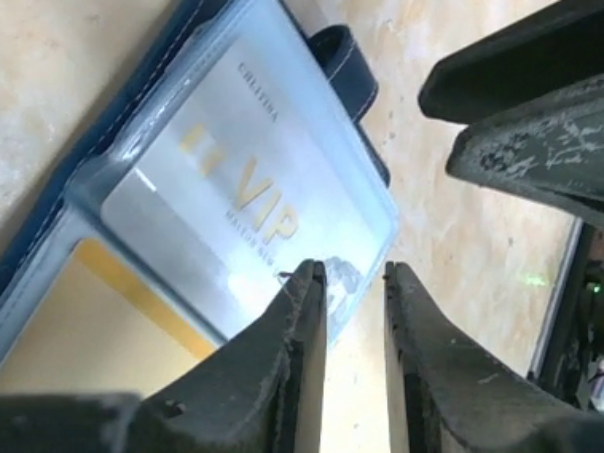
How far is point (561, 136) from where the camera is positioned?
13.0cm

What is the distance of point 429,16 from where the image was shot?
0.268 metres

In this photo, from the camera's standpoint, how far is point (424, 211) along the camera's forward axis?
0.915 ft

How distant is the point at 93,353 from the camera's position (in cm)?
14.3

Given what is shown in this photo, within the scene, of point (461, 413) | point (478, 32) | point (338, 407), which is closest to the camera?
point (461, 413)

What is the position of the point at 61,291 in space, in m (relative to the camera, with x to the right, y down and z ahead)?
(-0.046, 0.012, 0.136)

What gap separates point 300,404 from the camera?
0.272ft

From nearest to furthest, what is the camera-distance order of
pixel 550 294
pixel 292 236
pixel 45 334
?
1. pixel 45 334
2. pixel 292 236
3. pixel 550 294

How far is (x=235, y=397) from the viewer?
0.258 ft

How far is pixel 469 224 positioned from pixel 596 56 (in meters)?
0.170

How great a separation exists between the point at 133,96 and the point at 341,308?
8.7 cm

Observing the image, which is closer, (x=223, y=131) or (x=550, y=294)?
(x=223, y=131)

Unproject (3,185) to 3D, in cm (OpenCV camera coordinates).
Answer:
(-5.6, -0.8, 13.5)

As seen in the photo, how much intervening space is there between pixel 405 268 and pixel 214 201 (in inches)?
1.99

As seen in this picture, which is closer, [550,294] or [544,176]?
[544,176]

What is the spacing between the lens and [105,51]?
150 mm

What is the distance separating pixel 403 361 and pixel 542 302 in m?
0.353

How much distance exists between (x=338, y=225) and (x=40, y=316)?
9.0 cm

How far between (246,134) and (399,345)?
8.6 centimetres

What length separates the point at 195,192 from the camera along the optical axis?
159mm

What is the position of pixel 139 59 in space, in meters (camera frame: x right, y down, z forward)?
(-0.037, -0.038, 0.158)

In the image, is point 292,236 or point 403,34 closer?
point 292,236

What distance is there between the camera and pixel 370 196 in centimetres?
21.0
